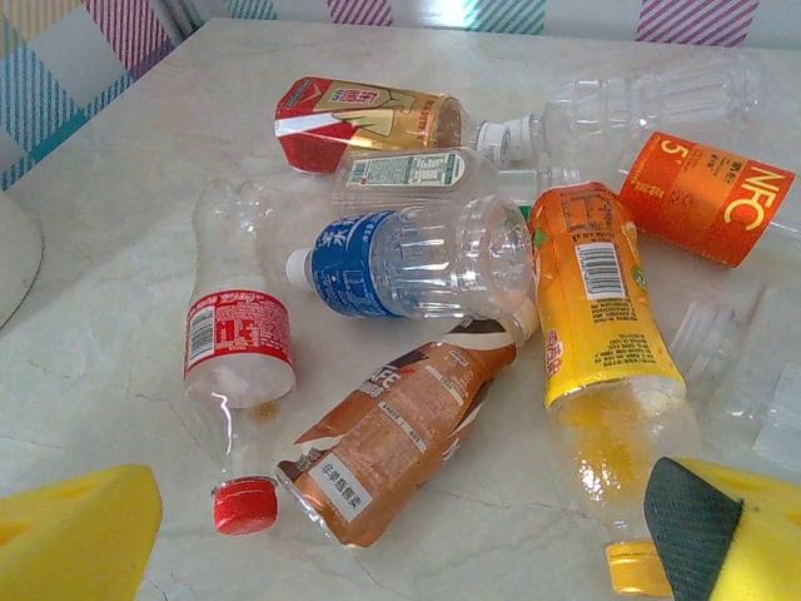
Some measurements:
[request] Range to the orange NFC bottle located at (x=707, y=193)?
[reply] approx. 11 in
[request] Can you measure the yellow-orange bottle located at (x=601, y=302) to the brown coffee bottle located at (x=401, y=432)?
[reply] approx. 5 in
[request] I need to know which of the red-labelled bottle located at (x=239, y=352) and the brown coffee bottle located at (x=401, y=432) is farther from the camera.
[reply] the red-labelled bottle
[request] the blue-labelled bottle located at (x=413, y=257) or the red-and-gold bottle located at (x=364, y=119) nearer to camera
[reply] the blue-labelled bottle
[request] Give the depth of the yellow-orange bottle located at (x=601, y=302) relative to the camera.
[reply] approx. 9 in
